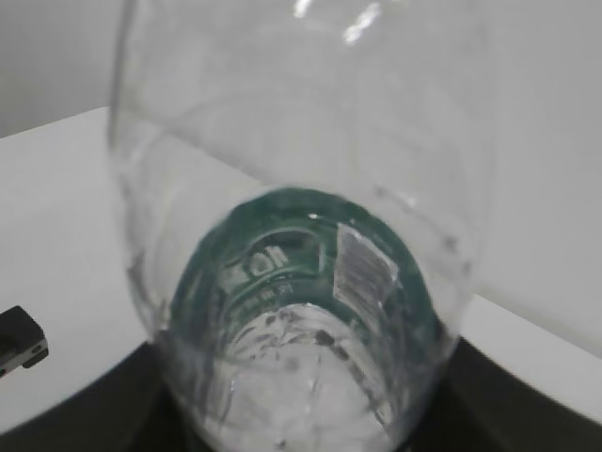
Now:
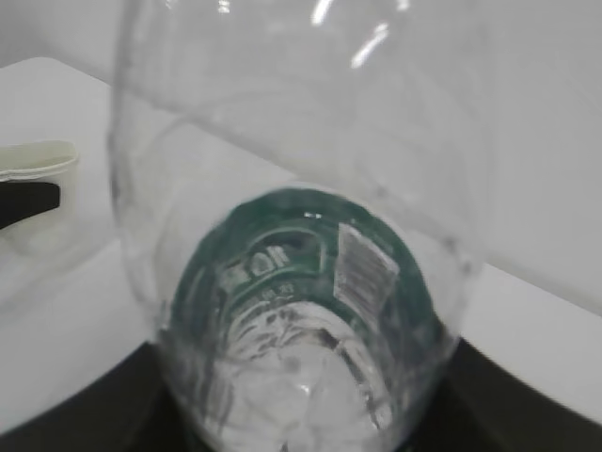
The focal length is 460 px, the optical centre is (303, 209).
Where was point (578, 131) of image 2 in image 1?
out of view
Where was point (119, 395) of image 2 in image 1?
on the gripper
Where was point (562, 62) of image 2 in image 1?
out of view
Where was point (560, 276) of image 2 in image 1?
out of view
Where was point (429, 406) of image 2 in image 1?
on the gripper
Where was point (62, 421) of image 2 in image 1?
on the gripper
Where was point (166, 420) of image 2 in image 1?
on the gripper
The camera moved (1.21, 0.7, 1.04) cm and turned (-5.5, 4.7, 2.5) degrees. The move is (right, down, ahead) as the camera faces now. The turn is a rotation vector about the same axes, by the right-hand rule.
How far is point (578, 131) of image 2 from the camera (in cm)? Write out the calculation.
Match in image 1: out of view, so can't triangulate
Depth: about 39.9 cm
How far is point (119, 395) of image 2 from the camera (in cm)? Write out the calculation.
Match in image 1: it moves with the camera, so can't triangulate
Depth: about 7.3 cm
